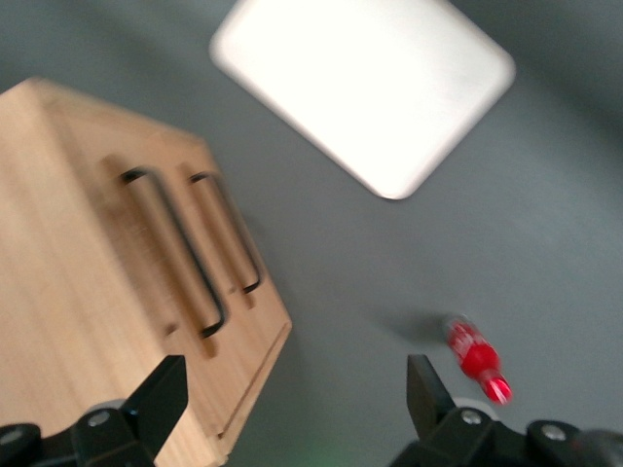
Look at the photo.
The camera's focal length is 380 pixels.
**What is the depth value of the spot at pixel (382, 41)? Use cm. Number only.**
56.4

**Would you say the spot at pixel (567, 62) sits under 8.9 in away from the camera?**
No.

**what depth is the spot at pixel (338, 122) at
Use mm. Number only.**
587

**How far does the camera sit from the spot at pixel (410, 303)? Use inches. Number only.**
24.0

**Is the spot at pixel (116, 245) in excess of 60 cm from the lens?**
No.

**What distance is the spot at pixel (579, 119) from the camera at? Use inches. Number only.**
21.4

